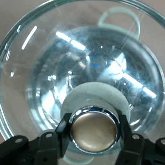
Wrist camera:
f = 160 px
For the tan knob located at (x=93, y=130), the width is 0.036 m.
